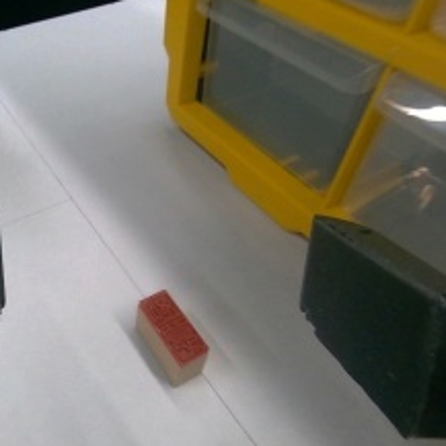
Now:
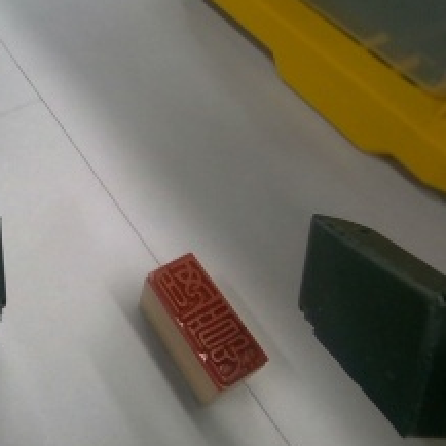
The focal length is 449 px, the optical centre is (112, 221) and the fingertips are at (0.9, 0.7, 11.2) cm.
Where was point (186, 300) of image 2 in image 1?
[161, 315]
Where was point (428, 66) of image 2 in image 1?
[320, 178]
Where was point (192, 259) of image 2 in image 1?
[166, 293]
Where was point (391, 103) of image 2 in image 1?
[296, 200]
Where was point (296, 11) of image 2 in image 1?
[239, 142]
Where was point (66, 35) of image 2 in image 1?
[88, 156]
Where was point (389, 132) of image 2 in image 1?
[299, 219]
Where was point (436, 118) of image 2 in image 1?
[322, 208]
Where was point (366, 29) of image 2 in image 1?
[282, 153]
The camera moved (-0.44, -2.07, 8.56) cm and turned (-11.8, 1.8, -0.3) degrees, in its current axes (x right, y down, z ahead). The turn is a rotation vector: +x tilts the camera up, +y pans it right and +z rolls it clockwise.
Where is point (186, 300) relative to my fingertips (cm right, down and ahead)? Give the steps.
Same point in image 1: (161, 315)
Lens distortion: small
With the camera's turn undone = (161, 315) rotated by (11.8, -1.8, 0.3) degrees = (146, 221)
Parallax in y = 221 - 300 = -79 px
Pixels from centre = 221 - 221 = 0 px
Depth = (focal length · move down - pixels from centre · move ahead) / parallax = (449 · (-2.07) - 0 · 8.56) / (-79) = (-929.43 - 0) / (-79) = -929.43 / (-79) = 11.8 cm
Right of the camera = (x - centre x) · depth / focal length = (186 - 112) · 11.8 / 449 = 1.9 cm
Down from the camera = (y - centre y) · depth / focal length = (300 - 221) · 11.8 / 449 = 2.1 cm
Offset = (right, down, depth) - fingertips = (1.9, 2.1, 11.8) - (0.9, 0.7, 11.2) = (1.0, 1.4, 0.6) cm
Between the fingers? maybe
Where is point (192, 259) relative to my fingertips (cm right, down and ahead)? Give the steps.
Same point in image 1: (166, 293)
Lens distortion: small
With the camera's turn undone = (166, 293) rotated by (11.8, -1.8, 0.3) degrees = (151, 200)
Parallax in y = 200 - 259 = -59 px
Pixels from centre = 200 - 221 = -21 px
Depth = (focal length · move down - pixels from centre · move ahead) / parallax = (449 · (-2.07) - (-21) · 8.56) / (-59) = (-929.43 - (-179.76)) / (-59) = -749.67 / (-59) = 12.7 cm
Right of the camera = (x - centre x) · depth / focal length = (192 - 112) · 12.7 / 449 = 2.3 cm
Down from the camera = (y - centre y) · depth / focal length = (259 - 221) · 12.7 / 449 = 1.1 cm
Offset = (right, down, depth) - fingertips = (2.3, 1.1, 12.7) - (0.9, 0.7, 11.2) = (1.4, 0.4, 1.5) cm
Between the fingers? maybe
